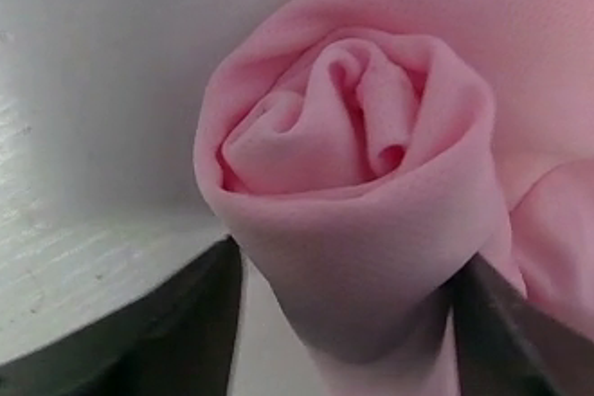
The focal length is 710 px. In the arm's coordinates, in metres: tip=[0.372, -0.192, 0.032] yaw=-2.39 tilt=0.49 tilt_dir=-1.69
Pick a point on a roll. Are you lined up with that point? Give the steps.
Roll: at (351, 281)
Spot straight below the gripper: (347, 261)
Gap right in the image ≈ -0.004 m
Gap up in the image ≈ 0.008 m, ignoring height (the point only appears below the landing spot because of the viewpoint)
Image right, in the arm's axes = (cos(yaw), sin(yaw)) = (cos(-2.39), sin(-2.39)) = (-0.731, -0.683)
Image up, in the arm's axes = (-sin(yaw), cos(yaw)) = (0.683, -0.731)
Move = gap right × image right + gap up × image up = -0.004 × (-0.731, -0.683) + 0.008 × (0.683, -0.731) = (0.008, -0.003) m
Goal = tip + move = (0.372, -0.192) + (0.008, -0.003) = (0.380, -0.195) m
Length of the move = √(0.008² + (-0.003)²) = 0.009 m
Lined up (within 0.02 m)? 0.009 < 0.02, so yes
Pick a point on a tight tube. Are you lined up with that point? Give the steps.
Tight tube: at (342, 128)
Spot straight below the gripper: (347, 261)
Gap right in the image ≈ 0.000 m
Gap up in the image ≈ 0.032 m
Image right, in the arm's axes = (cos(yaw), sin(yaw)) = (cos(-2.39), sin(-2.39)) = (-0.731, -0.683)
Image up, in the arm's axes = (-sin(yaw), cos(yaw)) = (0.683, -0.731)
Move = gap right × image right + gap up × image up = 0.000 × (-0.731, -0.683) + 0.032 × (0.683, -0.731) = (0.022, -0.023) m
Goal = tip + move = (0.372, -0.192) + (0.022, -0.023) = (0.394, -0.215) m
Length of the move = √(0.022² + (-0.023)²) = 0.032 m
Lined up (within 0.02 m)? 0.032 ≥ 0.02, so no
